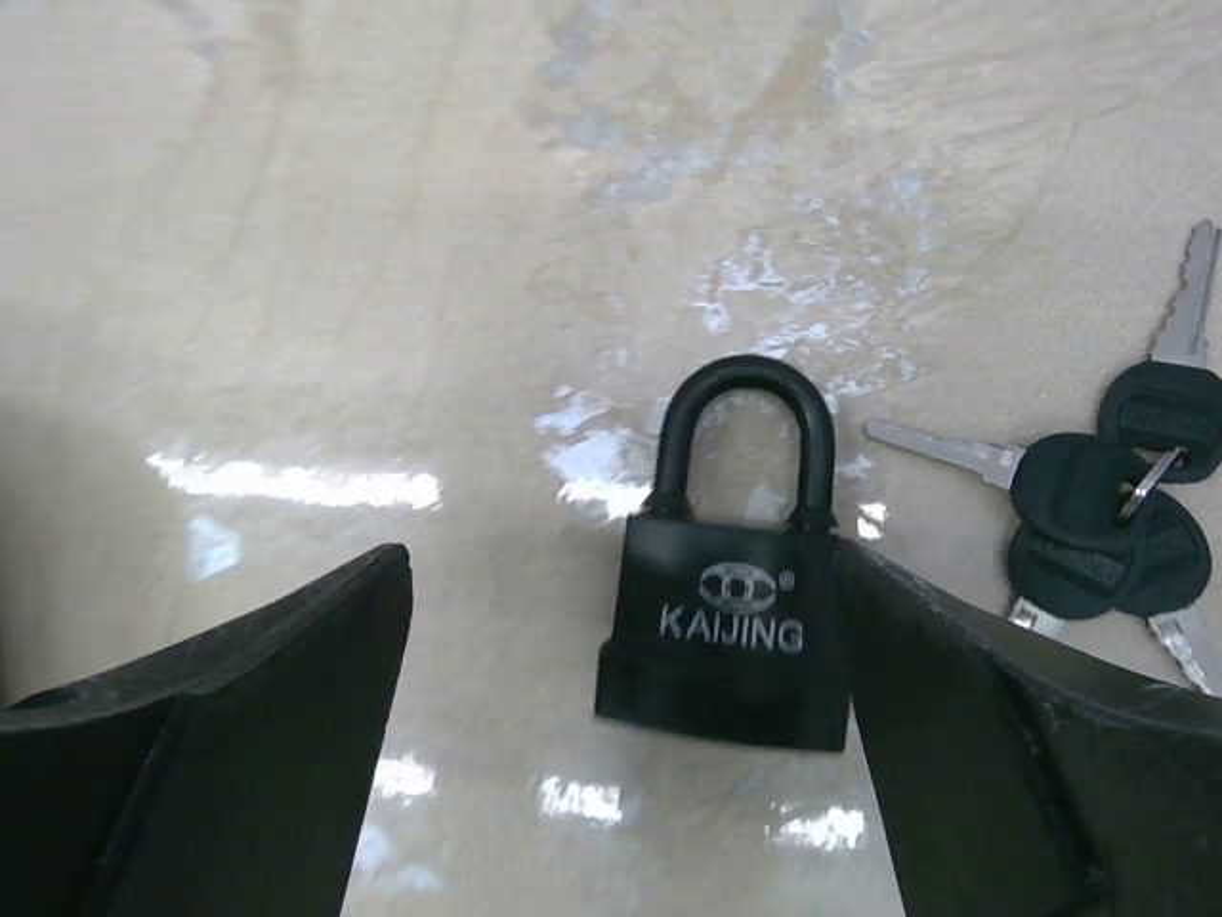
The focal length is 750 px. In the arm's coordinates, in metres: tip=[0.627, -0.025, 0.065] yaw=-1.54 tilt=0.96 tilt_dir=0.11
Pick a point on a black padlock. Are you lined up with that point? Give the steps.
Black padlock: at (726, 612)
Going straight down, the gripper lands at: (630, 556)
Error right in the picture: about 0.021 m
Error up in the picture: about -0.012 m
Picture right, in the arm's axes = (cos(yaw), sin(yaw)) = (cos(-1.54), sin(-1.54)) = (0.031, -1.000)
Picture up, in the arm's axes = (-sin(yaw), cos(yaw)) = (1.000, 0.031)
Move = error right * picture right + error up * picture up = 0.021 * (0.031, -1.000) + (-0.012) * (1.000, 0.031) = (-0.011, -0.021) m
New position = tip + move = (0.627, -0.025) + (-0.011, -0.021) = (0.616, -0.046) m
Distance to move = sqrt((-0.011)^2 + (-0.021)^2) = 0.024 m
Lined up (within 0.02 m)? 0.024 >= 0.02, so no
